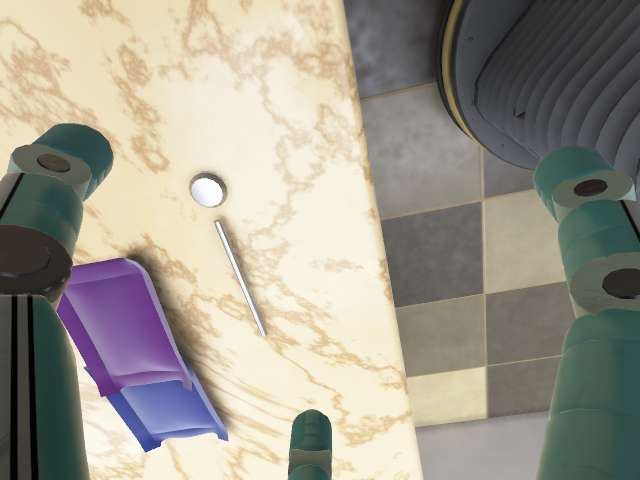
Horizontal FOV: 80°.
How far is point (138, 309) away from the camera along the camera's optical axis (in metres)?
0.43

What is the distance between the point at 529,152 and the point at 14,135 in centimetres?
92.7

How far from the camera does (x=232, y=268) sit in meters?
0.42

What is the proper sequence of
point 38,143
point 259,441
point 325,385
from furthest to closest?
point 259,441 > point 325,385 > point 38,143

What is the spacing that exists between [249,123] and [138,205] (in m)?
0.14

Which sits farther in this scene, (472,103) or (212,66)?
(472,103)

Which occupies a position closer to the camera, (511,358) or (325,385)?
(325,385)

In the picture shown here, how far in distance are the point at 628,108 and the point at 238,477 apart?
0.74 m

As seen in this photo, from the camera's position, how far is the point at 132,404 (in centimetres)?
52.1

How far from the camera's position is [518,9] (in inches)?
29.53

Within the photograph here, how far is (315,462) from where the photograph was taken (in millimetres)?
148

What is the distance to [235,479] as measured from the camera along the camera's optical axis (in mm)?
626

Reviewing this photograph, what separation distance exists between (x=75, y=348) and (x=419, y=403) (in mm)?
1541

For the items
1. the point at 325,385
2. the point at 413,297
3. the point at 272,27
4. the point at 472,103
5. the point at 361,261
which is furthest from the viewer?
the point at 413,297

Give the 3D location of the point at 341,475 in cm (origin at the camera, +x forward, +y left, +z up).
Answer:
(61.5, -3.5, -37.9)

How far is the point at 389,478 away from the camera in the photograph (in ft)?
2.02

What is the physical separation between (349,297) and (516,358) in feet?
4.63

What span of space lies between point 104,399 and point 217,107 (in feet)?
1.46

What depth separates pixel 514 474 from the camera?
1517 mm

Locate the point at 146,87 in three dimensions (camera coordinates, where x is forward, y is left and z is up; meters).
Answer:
(0.332, 0.150, 0.132)

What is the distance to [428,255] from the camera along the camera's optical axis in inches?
51.98

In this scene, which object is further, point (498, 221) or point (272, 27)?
point (498, 221)

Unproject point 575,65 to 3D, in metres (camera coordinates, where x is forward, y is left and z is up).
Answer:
(0.534, -0.356, 0.243)
